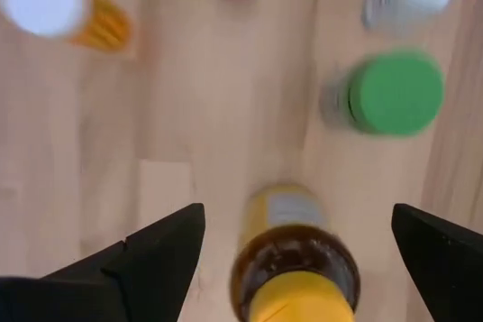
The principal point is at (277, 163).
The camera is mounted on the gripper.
Relative to the camera, where is the white bottle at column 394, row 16? Axes are x right, y down, z forward; units are inches.
=> (3.7, -4.6, 9.0)
